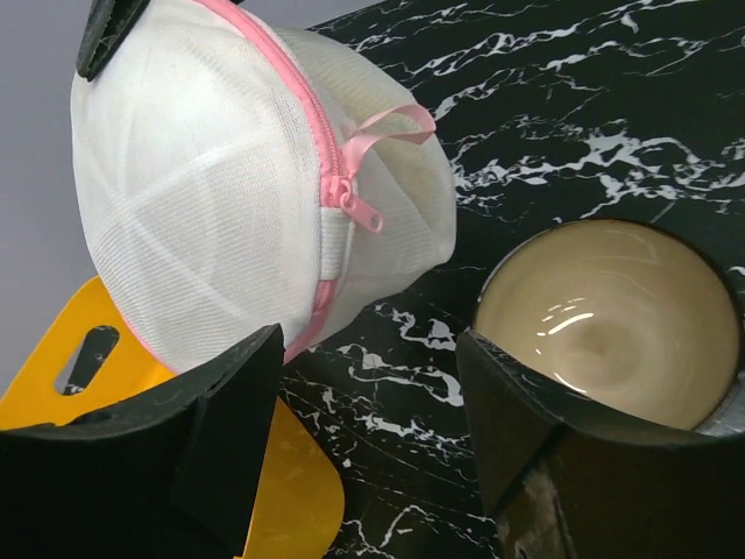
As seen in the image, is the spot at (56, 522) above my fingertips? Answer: No
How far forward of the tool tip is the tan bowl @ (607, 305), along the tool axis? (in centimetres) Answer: 8.5 cm
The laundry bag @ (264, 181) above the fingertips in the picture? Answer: Yes
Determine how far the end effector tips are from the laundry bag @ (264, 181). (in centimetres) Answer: 6.5 cm
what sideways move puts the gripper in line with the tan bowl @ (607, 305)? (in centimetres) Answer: Right by 14.1 cm
